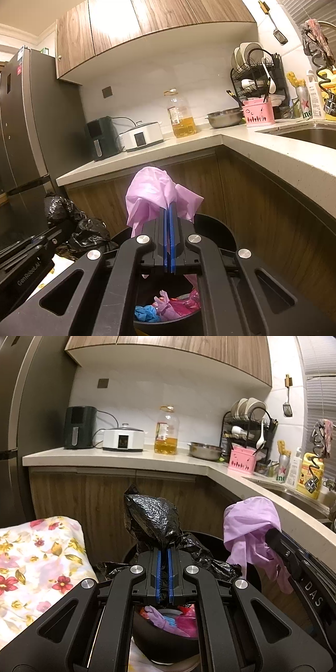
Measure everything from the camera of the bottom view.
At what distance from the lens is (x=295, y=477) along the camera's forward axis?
2.180 feet

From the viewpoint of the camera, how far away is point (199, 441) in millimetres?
1264

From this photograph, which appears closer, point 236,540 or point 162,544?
point 162,544

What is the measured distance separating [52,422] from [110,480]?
697mm

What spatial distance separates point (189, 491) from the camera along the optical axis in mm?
808

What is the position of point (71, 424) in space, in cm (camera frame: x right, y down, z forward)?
(-63.7, -52.5, 79.6)

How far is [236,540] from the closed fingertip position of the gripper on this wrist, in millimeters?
77

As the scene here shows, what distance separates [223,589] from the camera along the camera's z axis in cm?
7.1

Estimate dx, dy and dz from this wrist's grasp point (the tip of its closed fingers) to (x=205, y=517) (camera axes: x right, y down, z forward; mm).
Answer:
(197, 38, 677)

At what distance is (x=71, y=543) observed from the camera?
324 millimetres

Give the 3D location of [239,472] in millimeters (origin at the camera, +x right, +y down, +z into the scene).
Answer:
(383, -166, 771)

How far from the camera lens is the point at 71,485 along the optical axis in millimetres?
682

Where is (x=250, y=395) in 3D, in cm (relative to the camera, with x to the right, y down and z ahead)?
(78.8, -101.4, 107.6)

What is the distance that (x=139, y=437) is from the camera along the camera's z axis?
919mm

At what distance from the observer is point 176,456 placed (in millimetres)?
1011

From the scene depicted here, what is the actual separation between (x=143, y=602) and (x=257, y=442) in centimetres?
106.7

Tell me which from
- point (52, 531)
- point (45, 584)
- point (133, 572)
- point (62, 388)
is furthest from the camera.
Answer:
point (62, 388)

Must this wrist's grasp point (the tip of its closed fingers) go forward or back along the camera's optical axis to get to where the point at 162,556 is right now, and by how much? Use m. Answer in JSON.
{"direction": "back", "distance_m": 0.033}

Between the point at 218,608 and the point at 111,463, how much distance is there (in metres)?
0.71

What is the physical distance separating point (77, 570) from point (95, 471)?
0.54m

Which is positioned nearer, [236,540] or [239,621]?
[239,621]

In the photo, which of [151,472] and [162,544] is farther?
[151,472]

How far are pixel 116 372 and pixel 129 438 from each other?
2.333 ft

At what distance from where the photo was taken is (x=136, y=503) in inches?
4.37

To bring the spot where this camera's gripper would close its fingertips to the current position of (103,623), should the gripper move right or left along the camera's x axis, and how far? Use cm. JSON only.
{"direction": "left", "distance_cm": 2.1}

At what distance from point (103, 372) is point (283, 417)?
1444mm

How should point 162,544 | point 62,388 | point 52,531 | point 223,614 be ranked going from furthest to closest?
1. point 62,388
2. point 52,531
3. point 162,544
4. point 223,614
